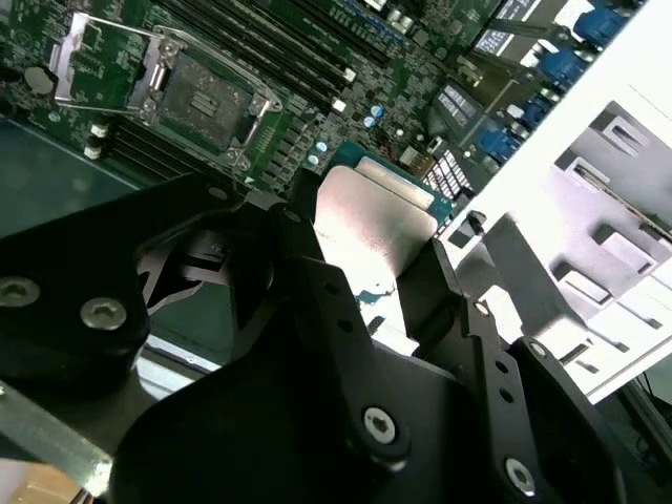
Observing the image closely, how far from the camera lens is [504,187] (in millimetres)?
180

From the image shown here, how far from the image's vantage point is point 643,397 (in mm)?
1170

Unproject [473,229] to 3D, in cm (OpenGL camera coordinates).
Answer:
(6.4, 0.9, -19.1)

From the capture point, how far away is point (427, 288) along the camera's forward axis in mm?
136

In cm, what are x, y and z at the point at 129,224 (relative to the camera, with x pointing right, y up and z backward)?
(-4.1, 0.5, -8.3)

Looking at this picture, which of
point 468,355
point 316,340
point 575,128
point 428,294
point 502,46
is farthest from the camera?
point 502,46

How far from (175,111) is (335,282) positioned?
28.2 cm

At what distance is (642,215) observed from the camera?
34.0 cm

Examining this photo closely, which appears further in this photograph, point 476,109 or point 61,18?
point 61,18

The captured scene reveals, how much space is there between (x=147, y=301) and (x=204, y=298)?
0.679 feet

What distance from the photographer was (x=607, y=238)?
1.172 ft

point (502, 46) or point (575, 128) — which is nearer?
point (575, 128)

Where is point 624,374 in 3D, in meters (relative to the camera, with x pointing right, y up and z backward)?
(0.326, -0.140, -0.463)

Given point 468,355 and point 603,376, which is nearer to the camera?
point 468,355

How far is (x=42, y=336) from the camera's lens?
0.06 meters

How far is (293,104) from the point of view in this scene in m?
0.31

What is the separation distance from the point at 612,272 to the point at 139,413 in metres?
0.44

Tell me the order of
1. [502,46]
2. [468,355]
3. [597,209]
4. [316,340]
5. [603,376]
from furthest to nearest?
1. [603,376]
2. [597,209]
3. [502,46]
4. [468,355]
5. [316,340]

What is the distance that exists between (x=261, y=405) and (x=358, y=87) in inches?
10.82

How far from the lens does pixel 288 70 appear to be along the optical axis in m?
0.30

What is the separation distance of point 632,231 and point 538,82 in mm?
249

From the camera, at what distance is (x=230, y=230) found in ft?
0.34

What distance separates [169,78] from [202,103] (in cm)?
2.8
